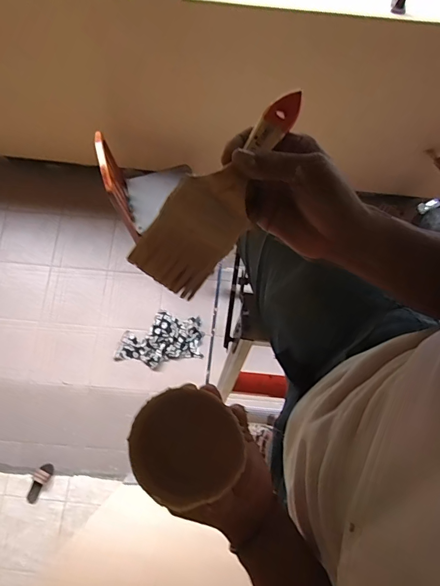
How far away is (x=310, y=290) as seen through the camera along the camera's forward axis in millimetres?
552

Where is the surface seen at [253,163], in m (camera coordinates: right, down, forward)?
(0.026, -0.101, 0.299)

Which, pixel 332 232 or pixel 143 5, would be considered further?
pixel 143 5

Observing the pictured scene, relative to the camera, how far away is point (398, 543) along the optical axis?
0.786 feet

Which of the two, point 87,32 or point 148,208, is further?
point 148,208

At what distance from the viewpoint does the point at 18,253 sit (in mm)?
2571

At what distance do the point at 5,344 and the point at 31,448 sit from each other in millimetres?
666

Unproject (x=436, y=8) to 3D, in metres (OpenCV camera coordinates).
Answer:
(0.808, -1.063, 1.431)

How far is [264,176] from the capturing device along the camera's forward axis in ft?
1.000

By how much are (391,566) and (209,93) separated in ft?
7.030

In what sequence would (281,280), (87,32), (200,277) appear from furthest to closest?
(87,32) > (281,280) > (200,277)

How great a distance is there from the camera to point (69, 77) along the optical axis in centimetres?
204.5

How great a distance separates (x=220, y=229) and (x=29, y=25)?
2.085 meters

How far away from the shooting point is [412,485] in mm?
249

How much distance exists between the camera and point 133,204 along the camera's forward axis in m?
2.197

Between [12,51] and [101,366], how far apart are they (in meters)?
1.763

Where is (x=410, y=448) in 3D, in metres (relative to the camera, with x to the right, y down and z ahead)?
(0.131, 0.106, 0.263)

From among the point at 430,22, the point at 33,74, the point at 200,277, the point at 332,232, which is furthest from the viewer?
the point at 33,74

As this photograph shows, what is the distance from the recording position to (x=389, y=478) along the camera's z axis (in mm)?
269

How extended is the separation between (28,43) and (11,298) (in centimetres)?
148.4

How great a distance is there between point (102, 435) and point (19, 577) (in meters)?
0.833

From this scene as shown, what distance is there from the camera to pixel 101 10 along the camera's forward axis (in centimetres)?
161.2

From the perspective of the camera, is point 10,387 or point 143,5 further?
point 10,387
